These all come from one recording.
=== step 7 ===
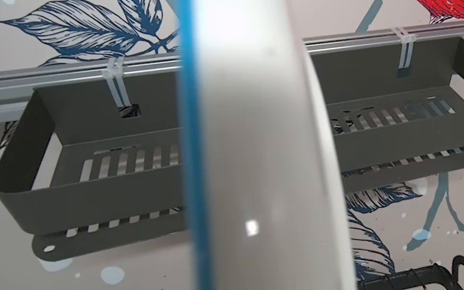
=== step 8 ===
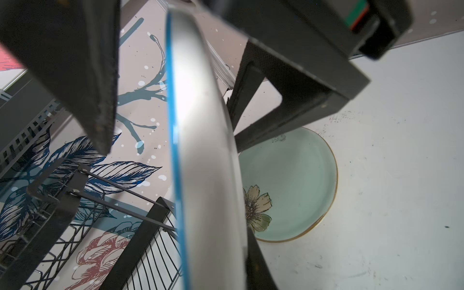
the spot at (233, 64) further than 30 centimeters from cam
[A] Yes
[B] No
A
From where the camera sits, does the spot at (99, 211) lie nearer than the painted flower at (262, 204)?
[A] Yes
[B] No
B
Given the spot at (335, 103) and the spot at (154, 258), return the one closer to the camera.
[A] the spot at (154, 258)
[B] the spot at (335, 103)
B
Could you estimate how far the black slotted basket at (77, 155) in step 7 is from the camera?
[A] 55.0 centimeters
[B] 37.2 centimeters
B
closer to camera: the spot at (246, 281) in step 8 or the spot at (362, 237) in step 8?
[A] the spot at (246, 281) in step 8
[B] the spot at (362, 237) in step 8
A
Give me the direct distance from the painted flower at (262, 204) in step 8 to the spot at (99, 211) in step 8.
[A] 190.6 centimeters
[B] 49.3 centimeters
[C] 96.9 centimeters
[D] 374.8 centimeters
B
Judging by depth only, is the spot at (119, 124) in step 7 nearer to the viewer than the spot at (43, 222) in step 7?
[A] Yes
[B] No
B
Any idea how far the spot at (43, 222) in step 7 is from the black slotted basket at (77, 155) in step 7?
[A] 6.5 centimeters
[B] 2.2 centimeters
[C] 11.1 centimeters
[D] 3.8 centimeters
C
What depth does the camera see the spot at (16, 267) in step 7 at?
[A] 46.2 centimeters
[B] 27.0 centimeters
A
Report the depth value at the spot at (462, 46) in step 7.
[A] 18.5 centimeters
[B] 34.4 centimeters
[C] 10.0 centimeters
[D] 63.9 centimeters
B
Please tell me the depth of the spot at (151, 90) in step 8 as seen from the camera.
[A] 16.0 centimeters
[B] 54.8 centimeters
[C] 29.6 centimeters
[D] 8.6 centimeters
B
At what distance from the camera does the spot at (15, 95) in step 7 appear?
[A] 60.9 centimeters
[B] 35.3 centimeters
B
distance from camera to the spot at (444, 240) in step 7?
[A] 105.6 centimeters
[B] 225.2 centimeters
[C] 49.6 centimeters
C
